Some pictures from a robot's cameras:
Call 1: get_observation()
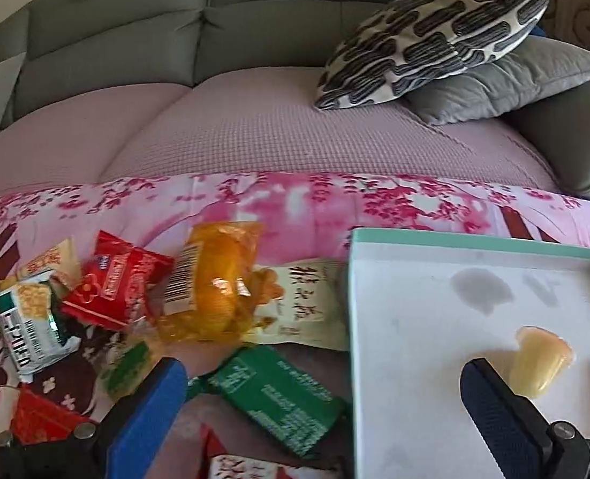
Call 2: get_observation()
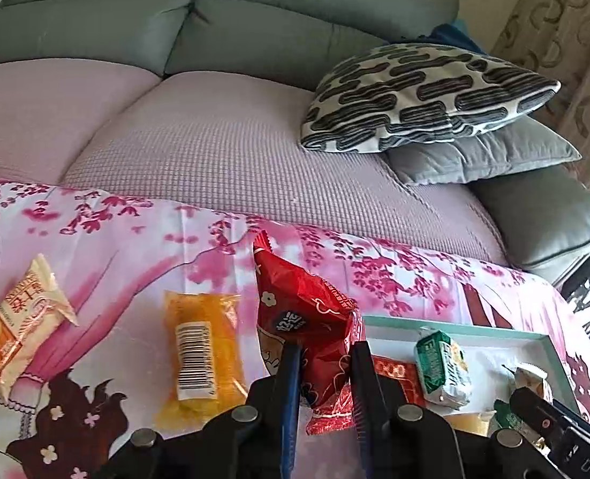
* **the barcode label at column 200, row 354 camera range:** 188 mm
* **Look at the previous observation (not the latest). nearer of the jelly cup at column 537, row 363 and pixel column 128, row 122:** the jelly cup at column 537, row 363
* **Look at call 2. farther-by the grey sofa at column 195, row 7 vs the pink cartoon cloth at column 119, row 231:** 426 mm
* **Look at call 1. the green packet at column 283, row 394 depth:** 158 mm
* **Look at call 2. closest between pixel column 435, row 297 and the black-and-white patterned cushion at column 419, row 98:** pixel column 435, row 297
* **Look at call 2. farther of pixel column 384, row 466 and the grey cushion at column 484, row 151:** the grey cushion at column 484, row 151
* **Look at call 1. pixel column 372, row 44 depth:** 445 mm
